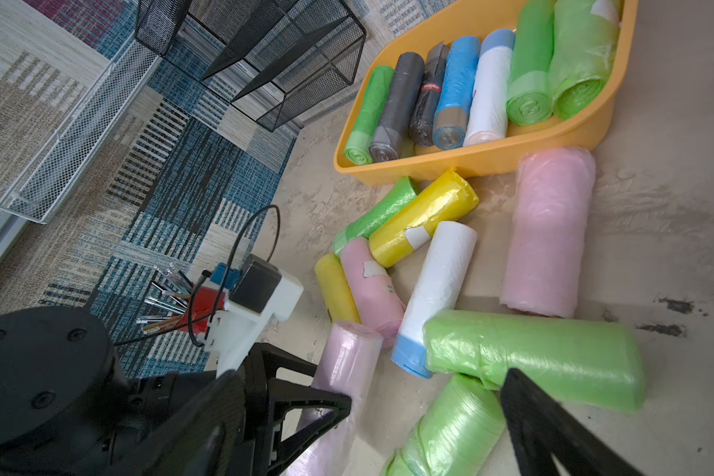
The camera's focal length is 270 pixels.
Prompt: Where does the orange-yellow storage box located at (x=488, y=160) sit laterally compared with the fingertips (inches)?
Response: Best guess: 4.7 inches to the right.

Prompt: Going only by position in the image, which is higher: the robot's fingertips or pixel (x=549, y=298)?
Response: Pixel (x=549, y=298) is higher in the image.

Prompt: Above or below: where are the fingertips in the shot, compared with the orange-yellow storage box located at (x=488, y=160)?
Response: The fingertips appear below the orange-yellow storage box located at (x=488, y=160) in the shot.

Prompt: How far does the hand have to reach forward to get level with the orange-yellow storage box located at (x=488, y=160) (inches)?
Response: Around 8.4 inches forward.

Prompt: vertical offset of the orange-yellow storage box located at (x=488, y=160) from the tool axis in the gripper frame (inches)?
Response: You'd move 1.2 inches up.

